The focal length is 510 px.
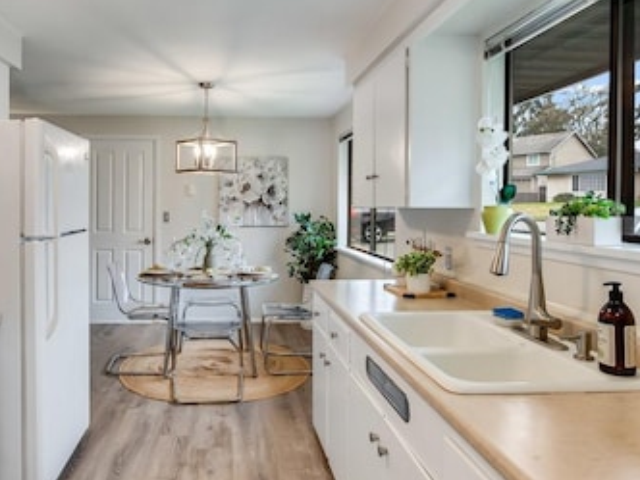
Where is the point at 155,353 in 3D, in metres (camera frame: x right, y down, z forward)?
(-1.49, 1.01, 4.38)

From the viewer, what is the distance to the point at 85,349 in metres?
2.62

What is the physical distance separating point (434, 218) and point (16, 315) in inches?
85.7

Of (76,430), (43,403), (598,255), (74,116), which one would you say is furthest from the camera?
(74,116)

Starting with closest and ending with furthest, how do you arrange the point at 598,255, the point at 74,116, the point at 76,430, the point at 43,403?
the point at 598,255
the point at 43,403
the point at 76,430
the point at 74,116

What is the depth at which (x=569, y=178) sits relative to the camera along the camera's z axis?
2145 millimetres

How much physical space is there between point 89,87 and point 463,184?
3175 mm

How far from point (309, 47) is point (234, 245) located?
65.2 inches

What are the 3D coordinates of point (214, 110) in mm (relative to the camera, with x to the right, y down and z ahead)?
(-1129, -1366, 5147)

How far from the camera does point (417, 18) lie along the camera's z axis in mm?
2328

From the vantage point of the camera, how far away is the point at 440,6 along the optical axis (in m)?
2.12

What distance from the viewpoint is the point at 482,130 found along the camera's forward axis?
2.36 m

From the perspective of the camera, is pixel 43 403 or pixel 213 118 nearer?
pixel 43 403

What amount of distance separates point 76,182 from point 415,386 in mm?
1948

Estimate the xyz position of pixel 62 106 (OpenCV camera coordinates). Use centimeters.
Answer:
(-259, -134, 467)

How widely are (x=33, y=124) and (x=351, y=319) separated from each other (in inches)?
60.5

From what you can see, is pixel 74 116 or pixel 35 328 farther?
pixel 74 116

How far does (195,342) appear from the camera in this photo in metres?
4.77

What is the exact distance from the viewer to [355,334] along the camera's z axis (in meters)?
1.97

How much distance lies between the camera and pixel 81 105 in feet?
15.1

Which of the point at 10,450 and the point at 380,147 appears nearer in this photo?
the point at 10,450

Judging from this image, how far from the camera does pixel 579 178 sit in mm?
2086

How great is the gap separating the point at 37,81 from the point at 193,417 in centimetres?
290
